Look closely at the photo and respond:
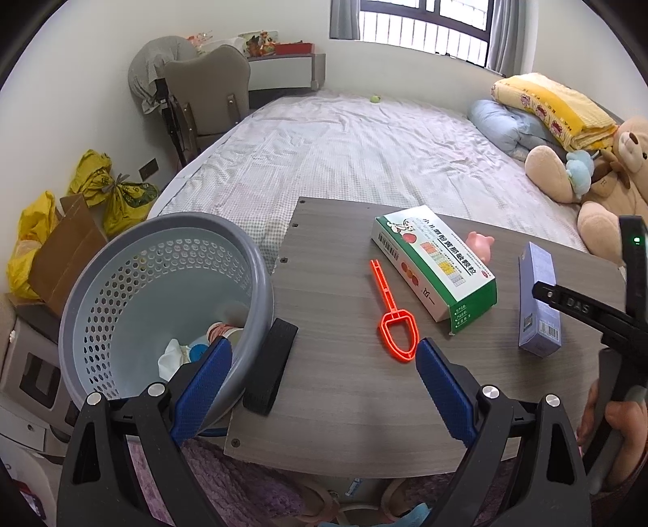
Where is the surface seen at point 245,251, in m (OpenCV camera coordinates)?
(-0.077, -0.019, 0.234)

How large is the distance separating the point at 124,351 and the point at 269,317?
0.259 metres

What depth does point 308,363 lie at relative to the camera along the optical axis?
19.1 cm

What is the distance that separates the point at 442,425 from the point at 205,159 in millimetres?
815

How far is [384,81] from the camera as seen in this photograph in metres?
1.251

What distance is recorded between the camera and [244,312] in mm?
358

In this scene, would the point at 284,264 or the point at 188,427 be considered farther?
the point at 284,264

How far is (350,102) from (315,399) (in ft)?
4.321

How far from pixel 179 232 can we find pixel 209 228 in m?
0.053

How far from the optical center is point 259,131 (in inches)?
29.77

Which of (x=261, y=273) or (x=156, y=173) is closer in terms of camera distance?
(x=261, y=273)

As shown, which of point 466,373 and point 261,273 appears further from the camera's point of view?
point 261,273

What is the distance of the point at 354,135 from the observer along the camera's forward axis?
736mm

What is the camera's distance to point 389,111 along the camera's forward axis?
1.006 m

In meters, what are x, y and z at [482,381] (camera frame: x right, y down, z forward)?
(0.142, 0.099, 0.175)

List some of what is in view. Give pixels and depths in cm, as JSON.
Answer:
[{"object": "table", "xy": [335, 384], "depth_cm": 18.0}]

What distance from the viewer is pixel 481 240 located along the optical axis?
0.251 meters

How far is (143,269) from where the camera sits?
288 mm
